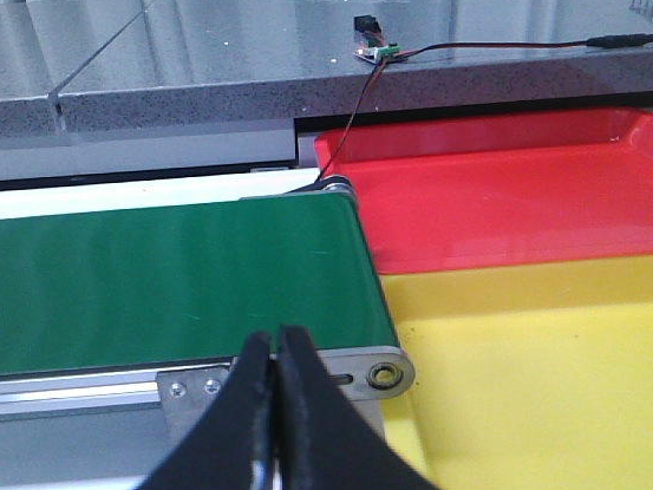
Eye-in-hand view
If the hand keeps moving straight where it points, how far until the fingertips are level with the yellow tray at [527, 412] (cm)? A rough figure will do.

about 15 centimetres

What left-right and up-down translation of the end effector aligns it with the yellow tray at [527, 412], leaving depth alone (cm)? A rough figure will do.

right by 13 centimetres and down by 13 centimetres

